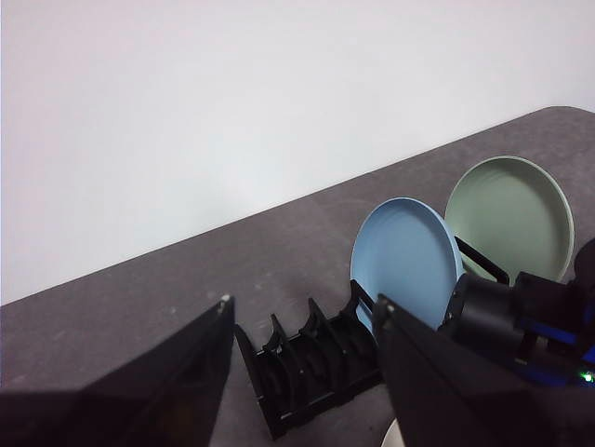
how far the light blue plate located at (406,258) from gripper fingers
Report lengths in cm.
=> 44.3 cm.
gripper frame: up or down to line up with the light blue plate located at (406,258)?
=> Down.
